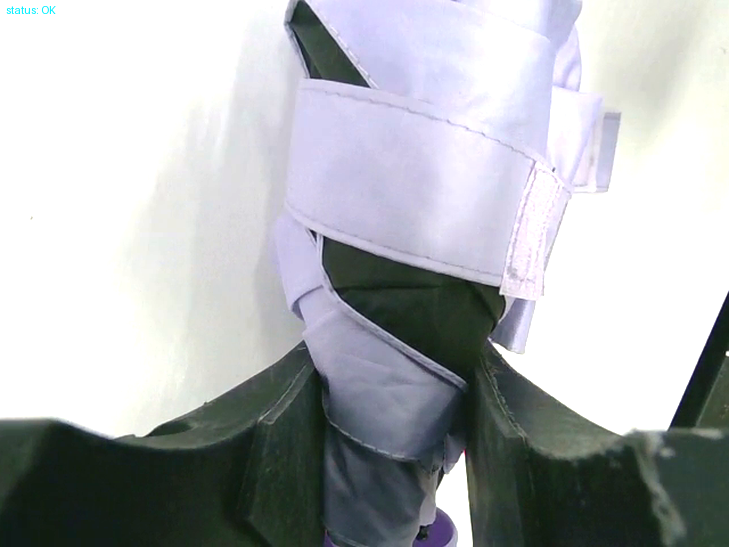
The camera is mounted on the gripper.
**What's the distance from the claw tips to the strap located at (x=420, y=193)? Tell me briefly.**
63 mm, roughly.

